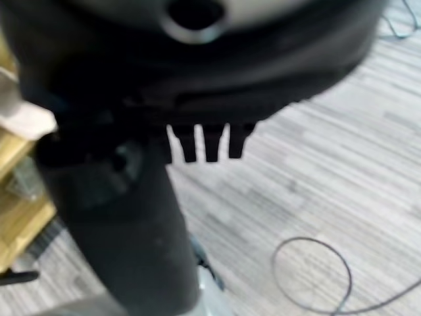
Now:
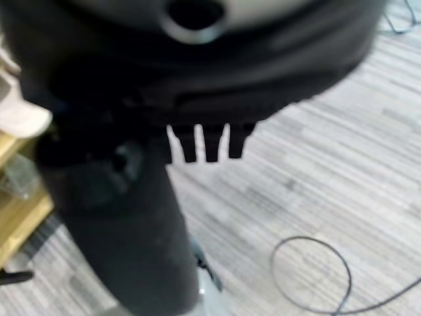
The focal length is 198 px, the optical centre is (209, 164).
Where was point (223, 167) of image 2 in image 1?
[224, 168]
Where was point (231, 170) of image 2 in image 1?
[232, 172]
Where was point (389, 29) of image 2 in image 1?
[391, 34]
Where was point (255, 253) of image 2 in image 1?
[257, 253]
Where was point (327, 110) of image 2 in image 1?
[328, 112]
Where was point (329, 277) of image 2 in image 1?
[331, 277]
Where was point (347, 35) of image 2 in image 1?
on the gripper
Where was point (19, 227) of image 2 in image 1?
[26, 227]
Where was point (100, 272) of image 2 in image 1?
on the gripper
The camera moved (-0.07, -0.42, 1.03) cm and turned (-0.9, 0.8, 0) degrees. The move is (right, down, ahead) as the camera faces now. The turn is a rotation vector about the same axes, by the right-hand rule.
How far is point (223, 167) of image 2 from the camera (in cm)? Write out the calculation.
In image 1: (224, 168)
Lens distortion: small
Corrected for the turn = (224, 168) rotated by (0.9, -0.8, 0) degrees = (221, 165)
Disparity in x = 221 − 223 = -2 px, too small to triangulate
Estimated depth ≈ 59.0 cm
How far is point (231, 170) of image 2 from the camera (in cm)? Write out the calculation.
In image 1: (232, 172)
Lens distortion: small
Corrected for the turn = (232, 172) rotated by (0.9, -0.8, 0) degrees = (229, 169)
Disparity in x = 229 − 231 = -2 px, too small to triangulate
Estimated depth ≈ 58.3 cm
